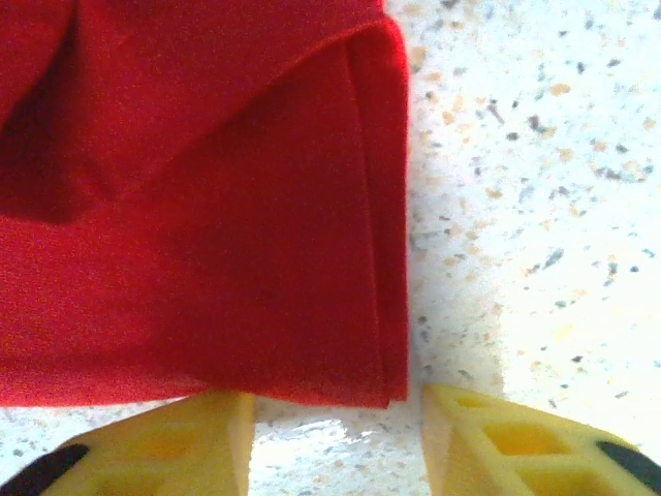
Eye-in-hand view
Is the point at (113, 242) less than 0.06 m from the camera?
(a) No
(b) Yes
a
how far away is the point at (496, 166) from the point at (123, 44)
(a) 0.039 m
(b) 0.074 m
b
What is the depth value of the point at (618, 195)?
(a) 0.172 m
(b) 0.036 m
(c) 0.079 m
c
